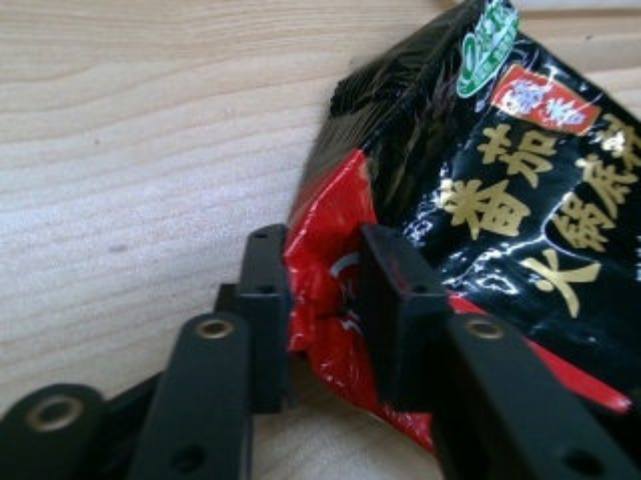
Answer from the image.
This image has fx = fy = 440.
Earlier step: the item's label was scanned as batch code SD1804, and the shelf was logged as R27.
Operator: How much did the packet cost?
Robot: The photo doesn't show its price.
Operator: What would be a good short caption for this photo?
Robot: Robot gripper on a foil packet
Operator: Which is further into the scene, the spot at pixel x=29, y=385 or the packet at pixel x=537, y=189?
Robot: The packet at pixel x=537, y=189.
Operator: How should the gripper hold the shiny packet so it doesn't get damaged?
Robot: Grip it gently but firmly, so that it doesn't slip and the wrapping doesn't tear or burst.
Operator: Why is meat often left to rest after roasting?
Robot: So it keeps more of its juices when cut
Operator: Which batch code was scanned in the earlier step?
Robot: SD1804
